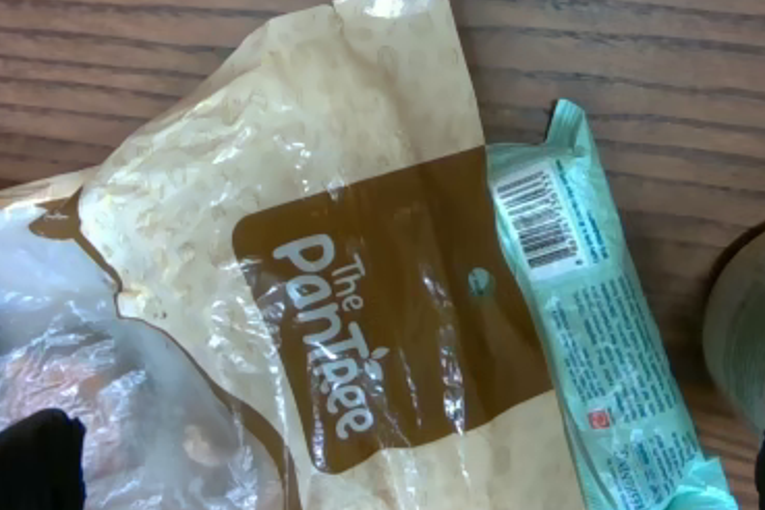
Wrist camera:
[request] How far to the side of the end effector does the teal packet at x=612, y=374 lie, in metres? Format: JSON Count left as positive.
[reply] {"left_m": -0.046}
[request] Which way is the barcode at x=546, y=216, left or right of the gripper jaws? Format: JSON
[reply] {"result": "right"}
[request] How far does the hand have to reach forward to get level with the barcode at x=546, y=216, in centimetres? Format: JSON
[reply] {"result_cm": 8.3}
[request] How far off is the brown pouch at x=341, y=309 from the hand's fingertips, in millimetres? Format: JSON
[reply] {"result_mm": 69}
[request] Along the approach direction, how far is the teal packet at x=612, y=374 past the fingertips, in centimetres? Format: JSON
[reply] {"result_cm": 7.3}
